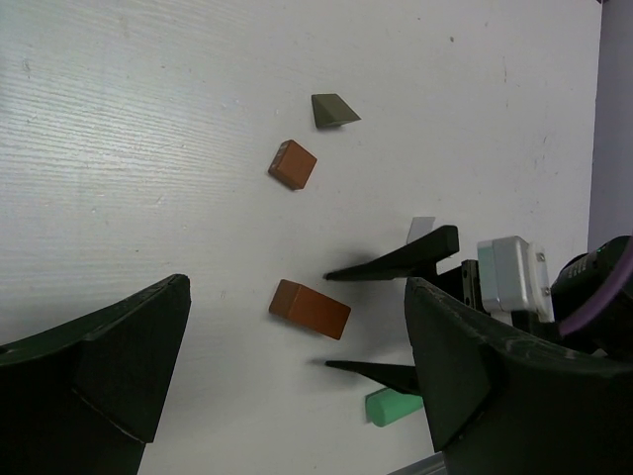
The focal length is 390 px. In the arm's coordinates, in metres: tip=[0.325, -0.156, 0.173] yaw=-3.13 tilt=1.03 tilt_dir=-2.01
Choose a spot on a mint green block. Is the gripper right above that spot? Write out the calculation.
Mint green block: at (388, 406)
Where the gripper would land: (174, 264)
Gap right in the picture ~ 0.199 m
Gap up in the picture ~ -0.143 m
Picture right, in the arm's axes = (cos(yaw), sin(yaw)) = (cos(-3.13), sin(-3.13)) = (-1.000, -0.012)
Picture up, in the arm's axes = (-sin(yaw), cos(yaw)) = (0.012, -1.000)
Move = gap right * picture right + gap up * picture up = 0.199 * (-1.000, -0.012) + (-0.143) * (0.012, -1.000) = (-0.201, 0.141) m
New position = tip + move = (0.325, -0.156) + (-0.201, 0.141) = (0.124, -0.015) m
Length of the move = sqrt((-0.201)**2 + 0.141**2) = 0.246 m
Lined up (within 0.02 m)? 0.246 >= 0.02, so no
